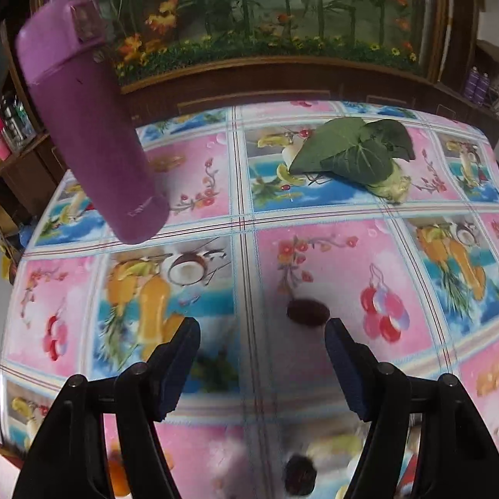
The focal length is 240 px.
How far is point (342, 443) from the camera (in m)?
0.110
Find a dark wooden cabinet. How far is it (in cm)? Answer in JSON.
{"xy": [265, 84], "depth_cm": 77.8}
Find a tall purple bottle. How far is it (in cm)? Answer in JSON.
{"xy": [88, 127], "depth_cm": 10.4}
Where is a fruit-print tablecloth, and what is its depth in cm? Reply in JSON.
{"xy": [341, 238], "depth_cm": 19.3}
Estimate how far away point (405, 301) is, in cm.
15.9
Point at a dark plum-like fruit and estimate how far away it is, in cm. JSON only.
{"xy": [308, 312], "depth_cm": 16.1}
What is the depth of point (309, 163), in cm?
21.6
